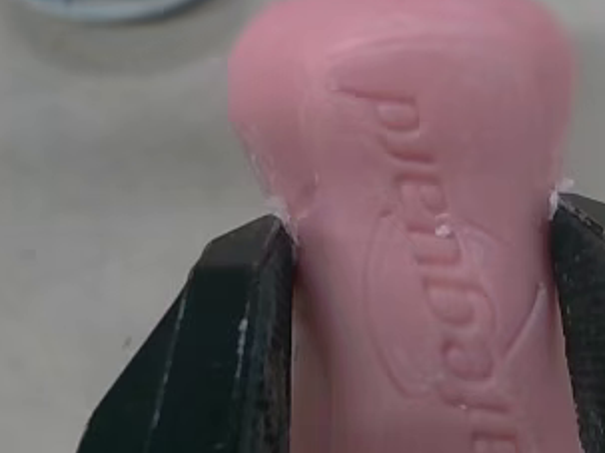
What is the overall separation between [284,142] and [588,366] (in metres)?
0.041

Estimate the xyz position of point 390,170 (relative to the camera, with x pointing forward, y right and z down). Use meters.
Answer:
(0.088, 0.010, -0.006)

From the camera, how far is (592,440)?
81 mm

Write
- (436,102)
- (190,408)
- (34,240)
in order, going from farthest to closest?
1. (34,240)
2. (436,102)
3. (190,408)

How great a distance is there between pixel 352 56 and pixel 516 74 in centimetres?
1.9

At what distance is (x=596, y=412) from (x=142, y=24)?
119mm

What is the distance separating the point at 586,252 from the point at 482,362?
0.017m

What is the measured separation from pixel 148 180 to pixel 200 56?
28mm

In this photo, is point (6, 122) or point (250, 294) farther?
point (6, 122)

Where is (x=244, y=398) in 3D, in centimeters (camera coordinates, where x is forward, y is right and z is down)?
(6.6, -0.5, 1.4)

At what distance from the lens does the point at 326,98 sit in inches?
3.42

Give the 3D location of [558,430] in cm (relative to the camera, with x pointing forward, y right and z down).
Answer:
(8.9, 2.9, 2.3)

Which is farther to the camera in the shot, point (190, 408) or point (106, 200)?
point (106, 200)

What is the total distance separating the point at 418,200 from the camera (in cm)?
8.9

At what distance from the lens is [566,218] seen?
0.088 metres

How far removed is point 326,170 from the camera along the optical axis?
3.52 inches

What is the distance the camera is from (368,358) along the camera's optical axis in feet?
0.296

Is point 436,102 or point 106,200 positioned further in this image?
point 106,200

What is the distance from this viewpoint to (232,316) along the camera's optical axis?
0.072m

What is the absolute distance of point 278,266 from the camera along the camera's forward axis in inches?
3.37

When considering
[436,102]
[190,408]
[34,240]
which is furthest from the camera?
[34,240]

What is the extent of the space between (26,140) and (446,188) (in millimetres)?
97

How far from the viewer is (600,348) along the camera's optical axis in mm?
78
